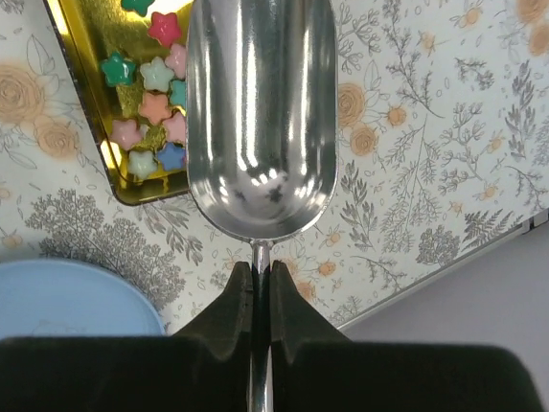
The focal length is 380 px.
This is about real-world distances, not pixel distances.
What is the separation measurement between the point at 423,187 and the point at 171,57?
286mm

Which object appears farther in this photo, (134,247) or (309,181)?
(134,247)

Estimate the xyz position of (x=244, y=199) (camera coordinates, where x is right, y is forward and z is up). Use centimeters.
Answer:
(-1.1, 13.4, 0.2)

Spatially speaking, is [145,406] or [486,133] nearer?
[145,406]

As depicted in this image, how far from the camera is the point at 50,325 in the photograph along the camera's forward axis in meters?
0.341

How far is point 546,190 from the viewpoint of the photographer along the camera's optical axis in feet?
1.541

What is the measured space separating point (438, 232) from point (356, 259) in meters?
0.106

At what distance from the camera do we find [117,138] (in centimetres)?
28.0

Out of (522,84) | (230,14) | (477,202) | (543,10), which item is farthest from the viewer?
(477,202)

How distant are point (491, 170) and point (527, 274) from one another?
0.149 metres

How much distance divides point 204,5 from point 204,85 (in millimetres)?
25

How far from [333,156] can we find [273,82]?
0.035m

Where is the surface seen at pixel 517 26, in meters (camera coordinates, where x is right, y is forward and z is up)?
(0.231, 0.362, 0.170)

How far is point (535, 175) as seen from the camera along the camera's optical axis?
45.3cm

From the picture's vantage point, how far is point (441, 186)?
416 millimetres

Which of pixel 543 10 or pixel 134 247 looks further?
pixel 543 10

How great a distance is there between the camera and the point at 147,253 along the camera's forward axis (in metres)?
0.346

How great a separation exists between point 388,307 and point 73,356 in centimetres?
48.3

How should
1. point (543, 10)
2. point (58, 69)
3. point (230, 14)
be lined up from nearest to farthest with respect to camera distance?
point (230, 14) → point (58, 69) → point (543, 10)

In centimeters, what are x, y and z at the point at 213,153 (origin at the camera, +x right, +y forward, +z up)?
(-2.2, 13.3, 1.8)

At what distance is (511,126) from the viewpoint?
0.411 m

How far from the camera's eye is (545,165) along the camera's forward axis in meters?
0.450

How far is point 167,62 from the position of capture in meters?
0.271
